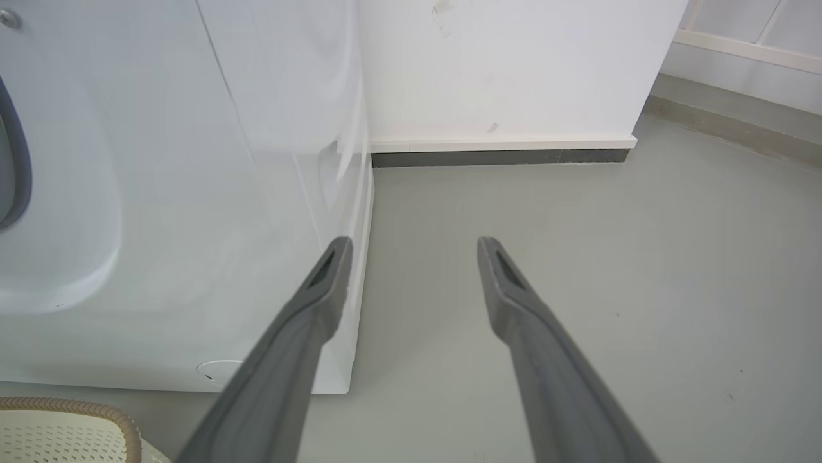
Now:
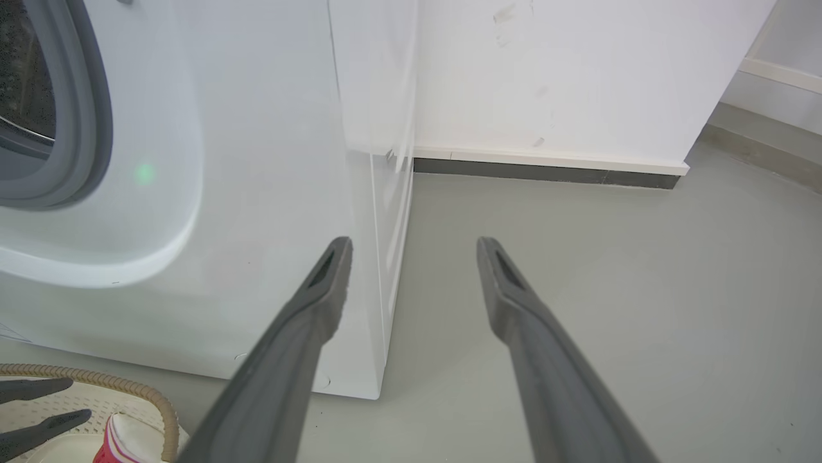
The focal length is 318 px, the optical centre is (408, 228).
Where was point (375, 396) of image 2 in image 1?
[344, 390]
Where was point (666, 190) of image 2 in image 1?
[618, 163]
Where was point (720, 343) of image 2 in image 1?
[673, 302]
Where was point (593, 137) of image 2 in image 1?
[543, 118]
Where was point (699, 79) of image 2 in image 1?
[635, 54]
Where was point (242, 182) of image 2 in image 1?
[157, 189]
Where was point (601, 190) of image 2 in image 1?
[556, 169]
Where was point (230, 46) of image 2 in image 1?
[115, 57]
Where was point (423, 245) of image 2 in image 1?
[387, 239]
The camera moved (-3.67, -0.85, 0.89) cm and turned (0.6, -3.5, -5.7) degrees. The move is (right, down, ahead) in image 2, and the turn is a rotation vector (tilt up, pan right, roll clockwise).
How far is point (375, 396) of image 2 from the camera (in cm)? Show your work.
Match in image 1: (344, 390)
Lens distortion: small
Corrected for the turn = (344, 390) rotated by (-0.6, 3.5, 5.7) degrees = (348, 386)
Disparity in x = 348 - 375 = -27 px
Pixels from centre = 348 - 408 = -60 px
Depth = (focal length * move right - pixels from centre * move ahead) / disparity = (318 * (-3.67) - (-60) * 0.89) / (-27) = (-1167.06 - (-53.4)) / (-27) = -1113.66 / (-27) = 41.2 cm
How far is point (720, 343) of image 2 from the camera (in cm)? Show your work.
Match in image 1: (673, 302)
Lens distortion: too large to triangulate
Depth: about 50.1 cm
